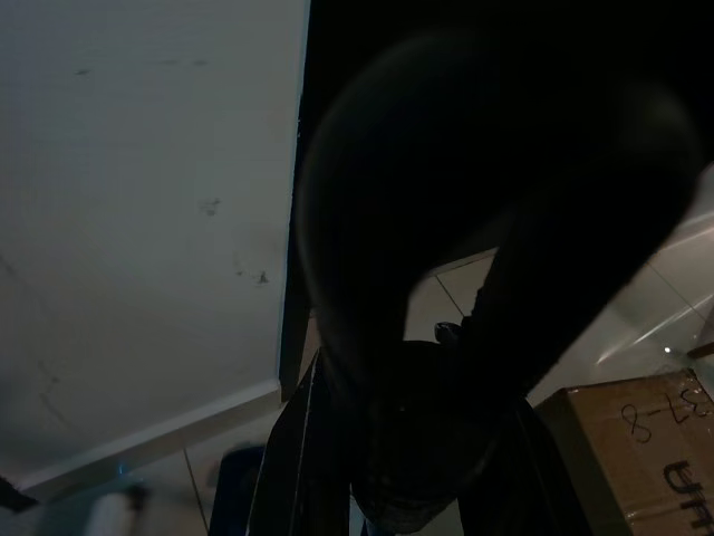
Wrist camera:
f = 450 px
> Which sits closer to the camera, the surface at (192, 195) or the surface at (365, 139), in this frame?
the surface at (365, 139)
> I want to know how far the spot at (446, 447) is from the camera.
approximately 68 mm
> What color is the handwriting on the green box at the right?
The box is brown cardboard rather than green, and the handwriting on it is black.
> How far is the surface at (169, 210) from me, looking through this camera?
approximately 316 mm
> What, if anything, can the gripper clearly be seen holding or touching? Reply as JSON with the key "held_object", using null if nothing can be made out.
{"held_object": null}
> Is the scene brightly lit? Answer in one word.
No
